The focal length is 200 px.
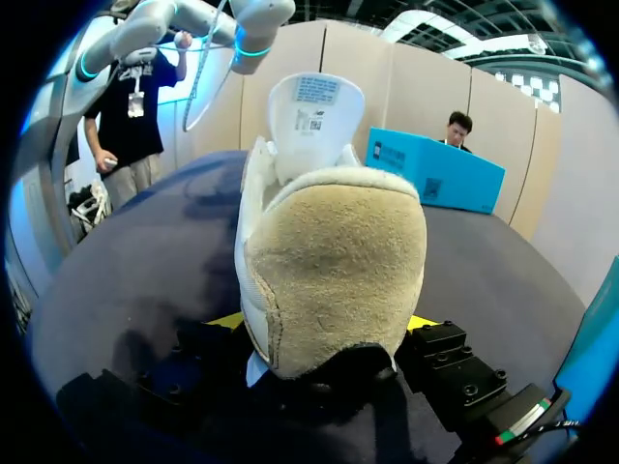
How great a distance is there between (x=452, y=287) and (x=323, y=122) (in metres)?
0.21

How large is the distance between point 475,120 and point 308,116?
7.097 ft

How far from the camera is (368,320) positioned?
6.1 centimetres

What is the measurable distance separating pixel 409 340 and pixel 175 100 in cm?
217.9

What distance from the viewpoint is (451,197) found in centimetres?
39.4

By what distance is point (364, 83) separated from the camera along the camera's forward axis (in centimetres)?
136.2

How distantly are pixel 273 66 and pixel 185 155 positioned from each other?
3.999 ft

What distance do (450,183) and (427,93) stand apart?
1.70m

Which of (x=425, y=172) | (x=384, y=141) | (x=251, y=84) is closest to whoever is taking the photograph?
(x=425, y=172)

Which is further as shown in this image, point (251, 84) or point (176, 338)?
point (251, 84)

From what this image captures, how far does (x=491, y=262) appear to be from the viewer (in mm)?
233

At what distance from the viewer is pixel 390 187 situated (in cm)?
5.3

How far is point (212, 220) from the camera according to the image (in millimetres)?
256

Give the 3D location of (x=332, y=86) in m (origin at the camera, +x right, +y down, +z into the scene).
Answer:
(0.007, -0.115, 0.124)

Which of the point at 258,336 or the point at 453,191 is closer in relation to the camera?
the point at 258,336

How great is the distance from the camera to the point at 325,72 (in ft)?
4.07

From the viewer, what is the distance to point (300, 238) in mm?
55

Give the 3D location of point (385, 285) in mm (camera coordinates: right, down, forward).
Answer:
(19, 15, 59)

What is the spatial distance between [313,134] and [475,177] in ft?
1.43

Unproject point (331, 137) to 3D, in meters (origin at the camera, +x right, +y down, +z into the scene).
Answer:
(0.007, -0.082, 0.153)

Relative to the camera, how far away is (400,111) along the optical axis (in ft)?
5.00

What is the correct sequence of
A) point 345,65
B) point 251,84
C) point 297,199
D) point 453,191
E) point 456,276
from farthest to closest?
point 251,84 → point 345,65 → point 453,191 → point 456,276 → point 297,199

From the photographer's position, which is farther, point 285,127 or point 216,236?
point 216,236
